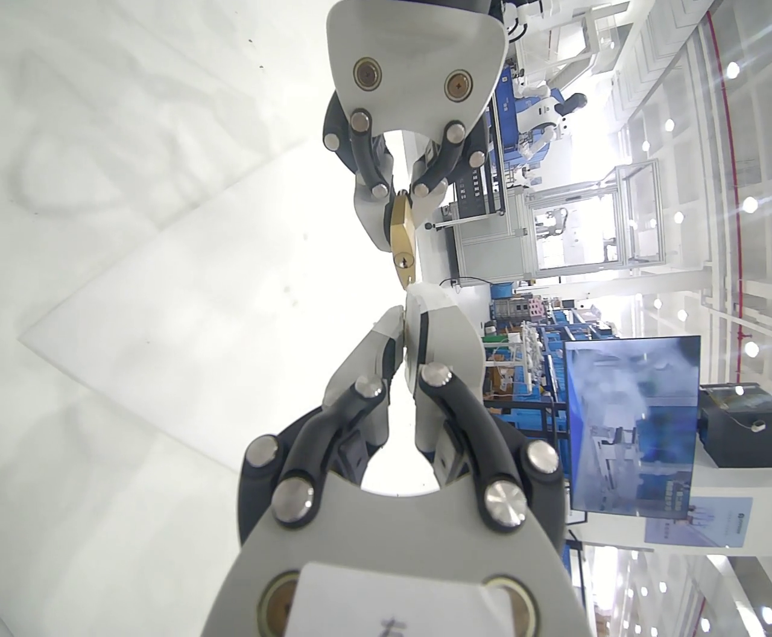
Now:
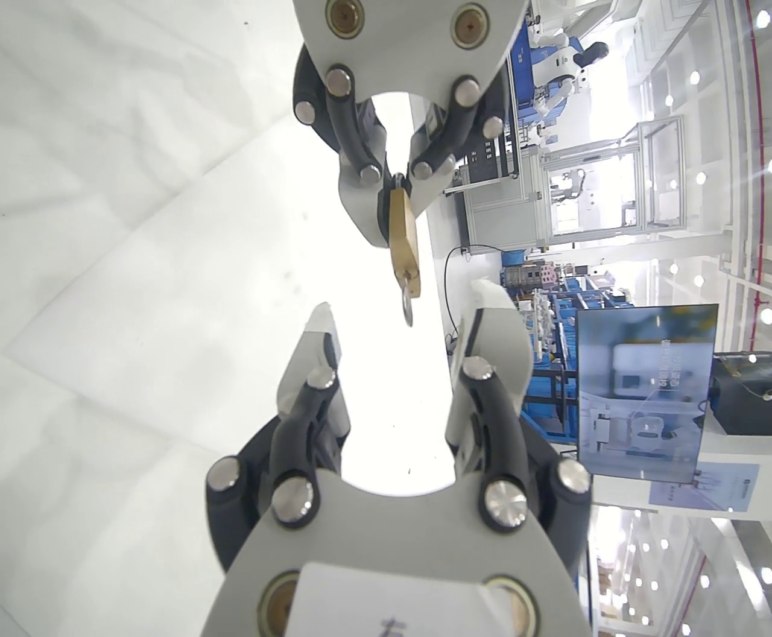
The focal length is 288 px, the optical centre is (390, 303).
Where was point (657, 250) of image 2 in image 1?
[640, 285]
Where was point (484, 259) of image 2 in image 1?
[473, 291]
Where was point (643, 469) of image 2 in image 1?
[637, 505]
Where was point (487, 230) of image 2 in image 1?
[475, 263]
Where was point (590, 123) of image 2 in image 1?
[571, 166]
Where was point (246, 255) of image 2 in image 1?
[253, 267]
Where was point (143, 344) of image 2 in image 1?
[153, 341]
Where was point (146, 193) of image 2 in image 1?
[169, 204]
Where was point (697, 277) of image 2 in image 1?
[680, 311]
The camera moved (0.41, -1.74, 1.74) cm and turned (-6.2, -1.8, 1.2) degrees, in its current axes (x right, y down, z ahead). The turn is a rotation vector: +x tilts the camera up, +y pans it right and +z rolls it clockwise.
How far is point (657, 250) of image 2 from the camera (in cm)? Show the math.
In image 1: (640, 285)
Lens distortion: too large to triangulate
Estimated depth: about 435.5 cm
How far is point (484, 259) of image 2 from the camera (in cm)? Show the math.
In image 1: (473, 291)
Lens distortion: small
Corrected for the turn = (473, 291) rotated by (6.2, 1.8, -1.2) degrees = (483, 257)
Shift in y = 257 - 259 = -2 px, too small to triangulate
Estimated depth: about 441.7 cm
